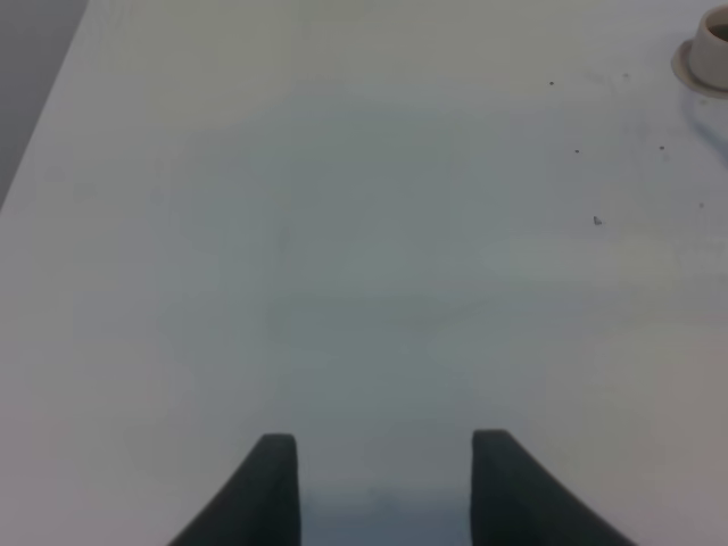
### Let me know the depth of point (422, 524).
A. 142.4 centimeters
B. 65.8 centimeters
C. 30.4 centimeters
C. 30.4 centimeters

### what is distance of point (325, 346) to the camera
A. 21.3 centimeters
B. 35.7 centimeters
B. 35.7 centimeters

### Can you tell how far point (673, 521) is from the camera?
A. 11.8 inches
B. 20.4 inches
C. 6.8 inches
A. 11.8 inches

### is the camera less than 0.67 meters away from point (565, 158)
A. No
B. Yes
B. Yes

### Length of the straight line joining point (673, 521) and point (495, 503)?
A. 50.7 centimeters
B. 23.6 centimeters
B. 23.6 centimeters

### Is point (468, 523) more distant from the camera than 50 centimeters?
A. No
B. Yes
A. No

